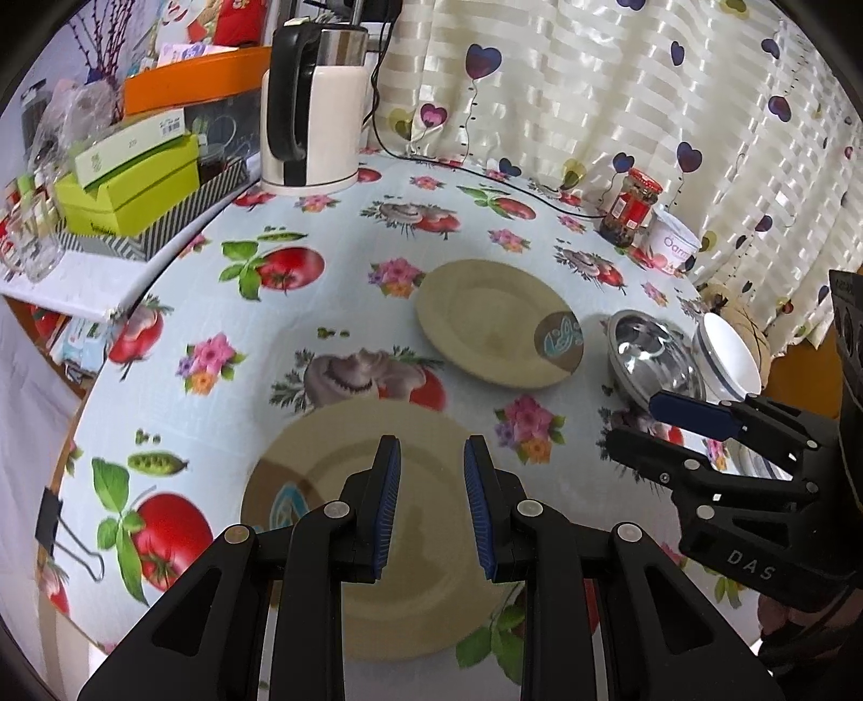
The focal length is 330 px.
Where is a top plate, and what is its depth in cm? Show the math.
Pixel: (495, 320)
Endpoints: (422, 285), (578, 363)
Size in the image = √((578 − 422)² + (363 − 285)²) = 174 px
Real size ≈ 14.6 cm
Depth = focal length × real size ÷ size in the image = 330 × 14.6 ÷ 174 = 27.7 cm
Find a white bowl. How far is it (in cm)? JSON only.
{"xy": [711, 346], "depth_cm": 23.7}
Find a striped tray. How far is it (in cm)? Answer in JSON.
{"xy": [181, 212], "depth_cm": 28.6}
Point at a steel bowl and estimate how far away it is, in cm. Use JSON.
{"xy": [648, 358], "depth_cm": 28.5}
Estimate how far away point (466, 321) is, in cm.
27.2
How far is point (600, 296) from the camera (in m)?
0.36
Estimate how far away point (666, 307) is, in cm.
39.2
